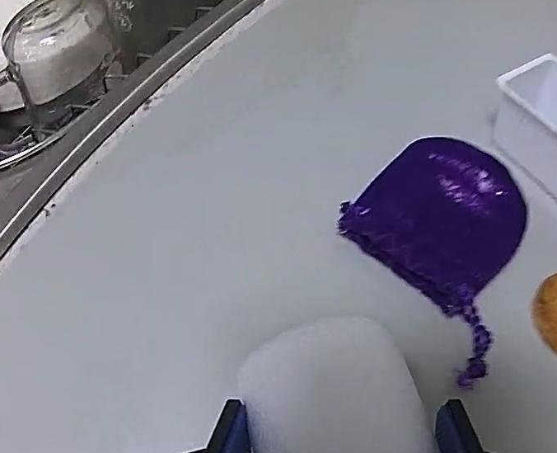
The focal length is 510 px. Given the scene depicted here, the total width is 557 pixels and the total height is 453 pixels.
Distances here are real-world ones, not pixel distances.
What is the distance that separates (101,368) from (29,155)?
0.121 metres

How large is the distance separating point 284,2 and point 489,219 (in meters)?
0.191

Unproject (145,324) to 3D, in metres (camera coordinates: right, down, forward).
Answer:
(-0.049, 0.035, 0.179)

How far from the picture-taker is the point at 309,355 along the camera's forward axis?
10.9cm

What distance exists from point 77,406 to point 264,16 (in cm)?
23.2

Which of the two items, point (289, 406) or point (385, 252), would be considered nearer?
point (289, 406)

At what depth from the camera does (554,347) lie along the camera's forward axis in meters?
0.167

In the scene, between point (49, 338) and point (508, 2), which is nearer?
point (49, 338)

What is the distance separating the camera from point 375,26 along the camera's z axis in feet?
0.913

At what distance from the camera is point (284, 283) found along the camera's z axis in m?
0.187

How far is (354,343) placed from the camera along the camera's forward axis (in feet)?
0.364

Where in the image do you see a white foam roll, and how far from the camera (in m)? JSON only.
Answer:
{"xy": [333, 408], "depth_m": 0.102}

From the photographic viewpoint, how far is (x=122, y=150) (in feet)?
0.742

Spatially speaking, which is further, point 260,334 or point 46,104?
point 46,104

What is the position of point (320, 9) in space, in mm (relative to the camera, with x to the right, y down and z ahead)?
(23, -133, 289)

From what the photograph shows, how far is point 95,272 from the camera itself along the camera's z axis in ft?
0.627

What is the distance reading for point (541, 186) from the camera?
0.698 feet

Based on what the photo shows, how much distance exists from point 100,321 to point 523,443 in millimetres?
161

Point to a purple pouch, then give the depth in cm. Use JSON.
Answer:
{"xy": [440, 218], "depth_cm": 18.7}
